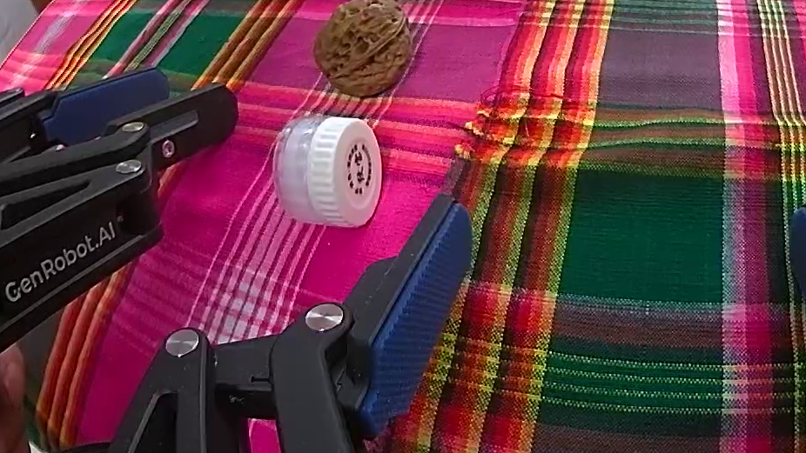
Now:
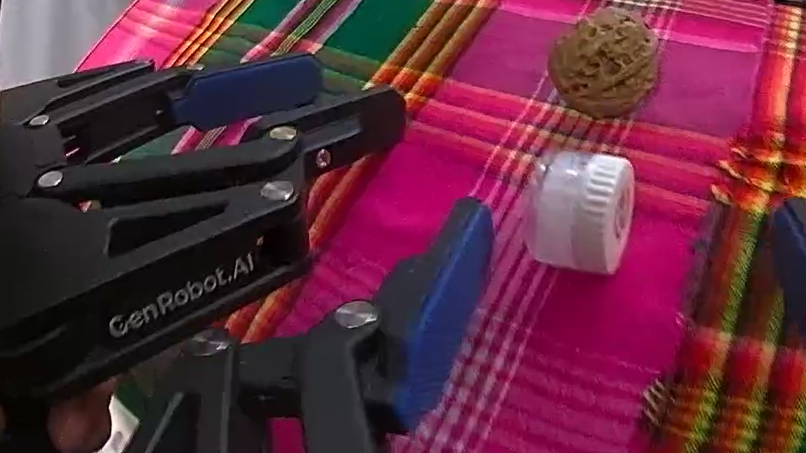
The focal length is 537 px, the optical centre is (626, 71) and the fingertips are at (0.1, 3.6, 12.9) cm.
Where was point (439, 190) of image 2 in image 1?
[233, 175]
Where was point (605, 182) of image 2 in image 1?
[330, 139]
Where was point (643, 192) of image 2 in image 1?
[395, 157]
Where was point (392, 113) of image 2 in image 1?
[223, 106]
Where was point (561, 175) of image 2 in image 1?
[297, 137]
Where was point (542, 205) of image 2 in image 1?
[284, 166]
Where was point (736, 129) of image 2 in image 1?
[483, 93]
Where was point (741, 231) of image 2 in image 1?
[480, 183]
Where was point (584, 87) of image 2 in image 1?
[340, 67]
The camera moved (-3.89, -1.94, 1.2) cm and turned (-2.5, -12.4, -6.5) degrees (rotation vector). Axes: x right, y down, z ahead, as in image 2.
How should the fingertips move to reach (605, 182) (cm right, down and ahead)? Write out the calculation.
Same point in image 1: (330, 139)
Lens distortion: too large to triangulate
Estimated depth ≈ 10.9 cm
Right of the camera = (x − centre x) × depth / focal length = (605 − 626) × 10.9 / 537 = -0.4 cm
Down from the camera = (y − centre y) × depth / focal length = (182 − 71) × 10.9 / 537 = 2.3 cm
From the fingertips = (right, down, depth) − fingertips = (-0.4, 2.3, 10.9) − (0.1, 3.6, 12.9) = (-0.5, -1.3, -2.0) cm
Between the fingers? no
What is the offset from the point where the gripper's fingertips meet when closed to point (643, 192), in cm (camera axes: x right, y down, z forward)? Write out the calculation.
Same point in image 1: (395, 157)
Lens distortion: too large to triangulate
Estimated depth ≈ 13.6 cm
Right of the camera = (x − centre x) × depth / focal length = (643 − 626) × 13.6 / 537 = 0.4 cm
Down from the camera = (y − centre y) × depth / focal length = (192 − 71) × 13.6 / 537 = 3.1 cm
From the fingertips = (right, down, depth) − fingertips = (0.4, 3.1, 13.6) − (0.1, 3.6, 12.9) = (0.3, -0.5, 0.7) cm
Between the fingers? maybe
